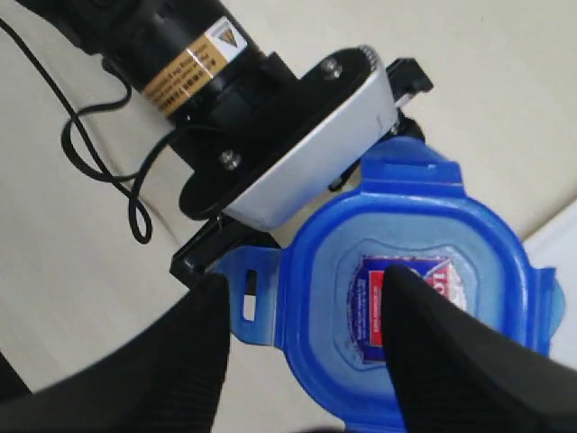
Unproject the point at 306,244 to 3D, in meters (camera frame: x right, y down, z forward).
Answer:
(0.006, 0.015, 0.148)

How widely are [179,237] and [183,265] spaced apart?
16.5 centimetres

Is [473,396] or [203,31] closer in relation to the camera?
[473,396]

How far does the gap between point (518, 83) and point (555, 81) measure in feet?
0.09

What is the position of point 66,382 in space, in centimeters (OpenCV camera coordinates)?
(-3.2, 2.7, 6.6)

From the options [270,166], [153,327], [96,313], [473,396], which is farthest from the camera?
[96,313]

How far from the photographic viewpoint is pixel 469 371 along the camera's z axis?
67 millimetres

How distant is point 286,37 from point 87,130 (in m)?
0.17

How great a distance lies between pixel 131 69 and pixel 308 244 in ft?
0.34

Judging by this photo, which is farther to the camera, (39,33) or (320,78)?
(39,33)

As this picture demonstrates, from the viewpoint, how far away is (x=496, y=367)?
0.07m

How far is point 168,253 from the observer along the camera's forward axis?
33.9cm

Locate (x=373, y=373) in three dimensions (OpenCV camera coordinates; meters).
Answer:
(0.028, 0.056, 0.144)

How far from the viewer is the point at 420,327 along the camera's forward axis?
87mm

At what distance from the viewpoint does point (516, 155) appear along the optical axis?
1.118ft

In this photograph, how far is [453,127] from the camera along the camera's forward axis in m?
0.34

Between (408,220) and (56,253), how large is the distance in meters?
0.29

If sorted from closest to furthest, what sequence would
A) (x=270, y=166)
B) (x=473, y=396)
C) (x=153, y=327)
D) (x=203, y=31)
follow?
1. (x=473, y=396)
2. (x=153, y=327)
3. (x=270, y=166)
4. (x=203, y=31)

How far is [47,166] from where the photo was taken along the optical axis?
0.34 metres

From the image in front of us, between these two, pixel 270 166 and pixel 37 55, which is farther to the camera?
pixel 37 55

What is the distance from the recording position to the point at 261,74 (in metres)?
0.18

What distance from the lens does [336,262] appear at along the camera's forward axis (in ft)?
0.49

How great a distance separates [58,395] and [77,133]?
31.8cm
